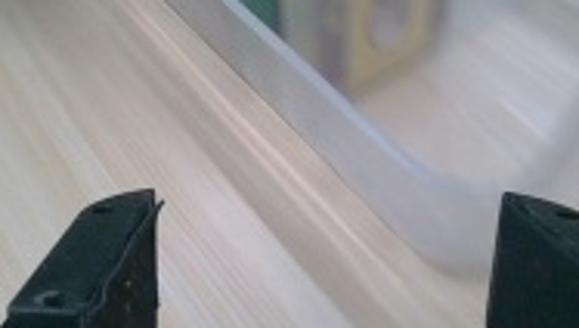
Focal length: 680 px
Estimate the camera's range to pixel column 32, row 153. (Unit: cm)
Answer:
Approximately 24.4 cm.
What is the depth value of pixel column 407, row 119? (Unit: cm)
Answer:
Around 24.0 cm.
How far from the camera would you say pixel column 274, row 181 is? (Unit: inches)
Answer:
I'd estimate 9.0 in.
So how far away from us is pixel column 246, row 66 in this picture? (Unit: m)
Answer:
Pixel column 246, row 66 sits about 0.238 m away.
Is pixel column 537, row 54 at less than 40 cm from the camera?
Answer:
Yes.
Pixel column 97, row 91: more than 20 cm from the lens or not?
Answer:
Yes.
